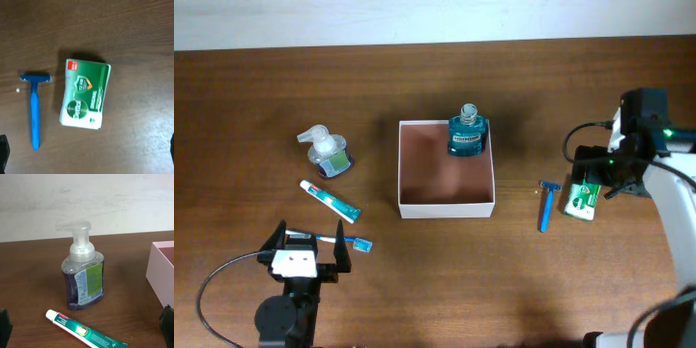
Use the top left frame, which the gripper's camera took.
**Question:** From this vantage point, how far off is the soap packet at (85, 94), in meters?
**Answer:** 0.197 m.

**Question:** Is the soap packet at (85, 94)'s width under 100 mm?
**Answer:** Yep.

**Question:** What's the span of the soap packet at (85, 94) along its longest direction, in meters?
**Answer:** 0.086 m.

